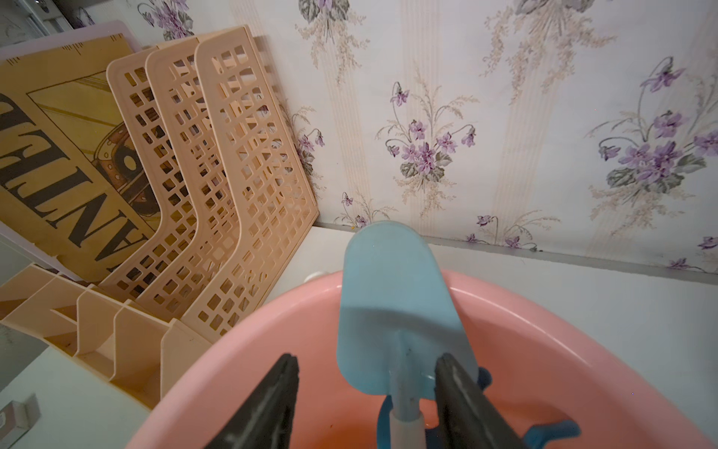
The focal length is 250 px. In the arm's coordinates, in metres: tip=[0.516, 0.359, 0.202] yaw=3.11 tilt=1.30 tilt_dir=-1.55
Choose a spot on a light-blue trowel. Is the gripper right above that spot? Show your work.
Light-blue trowel: pixel (392, 310)
Spot straight below the gripper: (384, 413)
Gap right in the picture ≈ 0.011 m
Gap up in the picture ≈ 0.032 m
Picture right, in the arm's axes = (cos(yaw), sin(yaw)) = (cos(3.11), sin(3.11)) = (-1.000, 0.032)
Picture up, in the arm's axes = (-sin(yaw), cos(yaw)) = (-0.032, -1.000)
Move = gap right * picture right + gap up * picture up = 0.011 * (-1.000, 0.032) + 0.032 * (-0.032, -1.000) = (-0.012, -0.032) m
Target = tip + move = (0.516, 0.359) + (-0.012, -0.032) = (0.504, 0.327) m
Length of the move = sqrt((-0.012)^2 + (-0.032)^2) = 0.034 m
Lined up (within 0.02 m)? 0.034 >= 0.02, so no
